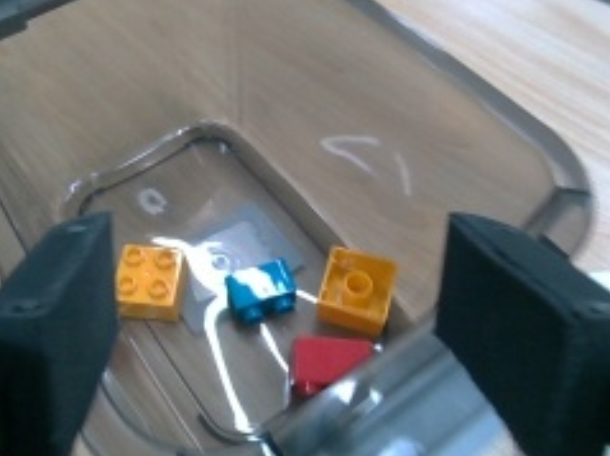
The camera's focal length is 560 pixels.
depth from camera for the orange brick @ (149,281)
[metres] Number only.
0.27
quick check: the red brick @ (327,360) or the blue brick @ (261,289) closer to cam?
red brick
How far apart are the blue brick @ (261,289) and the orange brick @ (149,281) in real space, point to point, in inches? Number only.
2
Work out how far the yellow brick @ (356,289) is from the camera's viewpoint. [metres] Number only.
0.27
